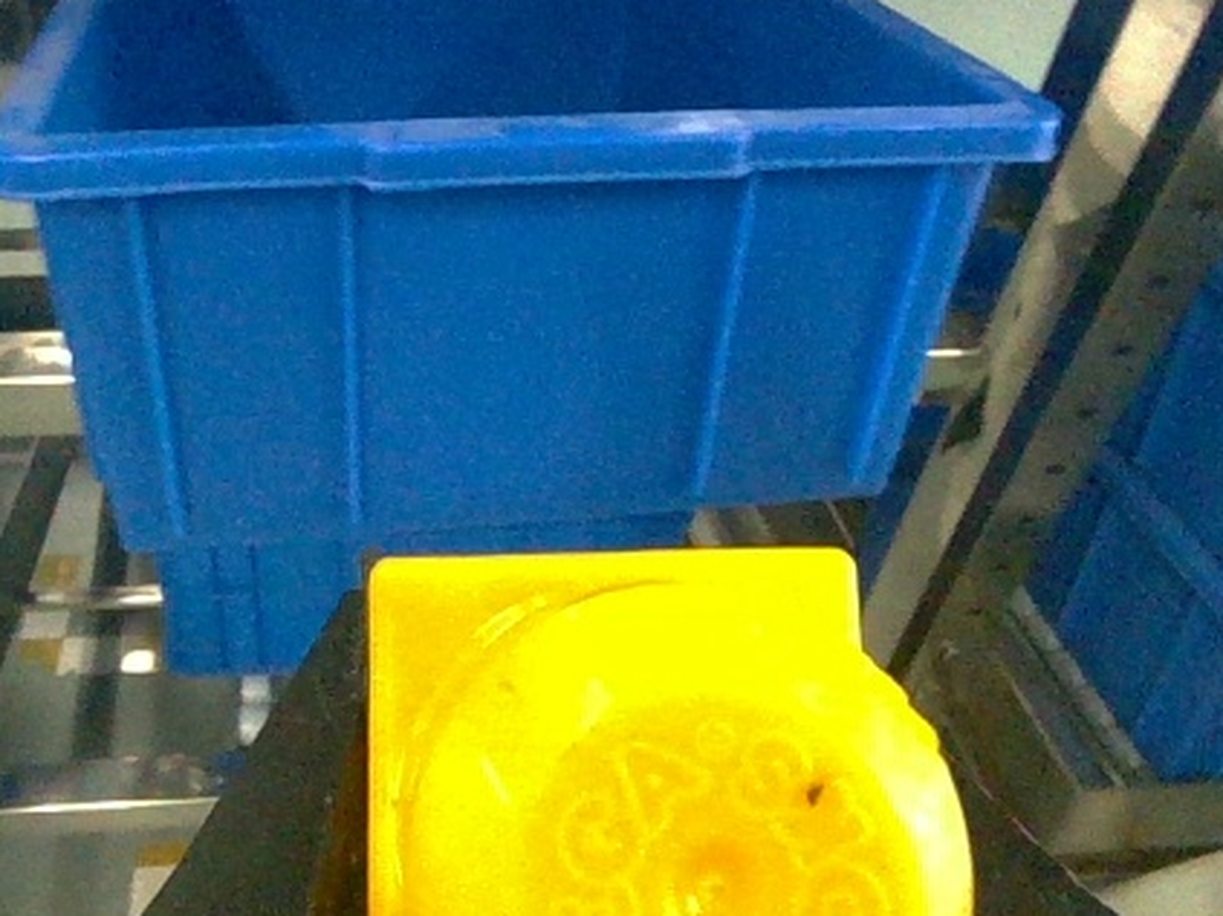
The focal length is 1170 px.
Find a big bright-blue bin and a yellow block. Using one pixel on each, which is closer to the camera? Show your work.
Big bright-blue bin: pixel (472, 203), depth ≈ 38.4 cm
Yellow block: pixel (672, 824), depth ≈ 6.2 cm
Compare the depths: 6.2 < 38.4
Answer: yellow block
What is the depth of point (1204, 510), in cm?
74.6
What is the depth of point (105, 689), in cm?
123.8
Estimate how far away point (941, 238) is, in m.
0.420
